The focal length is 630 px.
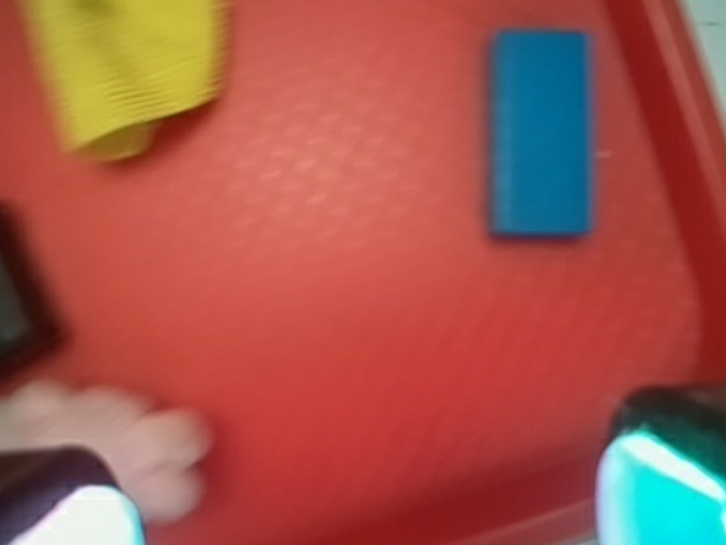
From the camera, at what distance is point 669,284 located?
200mm

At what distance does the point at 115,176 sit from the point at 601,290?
161mm

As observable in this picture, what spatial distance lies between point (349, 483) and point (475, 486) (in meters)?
0.04

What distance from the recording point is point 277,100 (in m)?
0.20

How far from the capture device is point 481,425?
0.20 metres

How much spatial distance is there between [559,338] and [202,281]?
0.377ft

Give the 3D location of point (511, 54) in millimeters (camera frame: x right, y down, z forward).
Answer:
(45, -66, 189)

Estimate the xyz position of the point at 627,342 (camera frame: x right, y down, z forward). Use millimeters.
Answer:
(85, 22, 199)

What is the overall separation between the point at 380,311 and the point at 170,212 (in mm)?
74

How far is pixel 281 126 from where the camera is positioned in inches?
7.96

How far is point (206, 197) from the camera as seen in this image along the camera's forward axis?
0.20m

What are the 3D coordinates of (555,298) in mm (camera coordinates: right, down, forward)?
(61, 8, 200)

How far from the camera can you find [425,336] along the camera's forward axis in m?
0.20

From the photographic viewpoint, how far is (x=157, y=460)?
17.8cm

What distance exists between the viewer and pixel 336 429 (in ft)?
0.65

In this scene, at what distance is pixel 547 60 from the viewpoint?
0.619 feet

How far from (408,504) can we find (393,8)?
160 millimetres

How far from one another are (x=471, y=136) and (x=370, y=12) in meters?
0.05
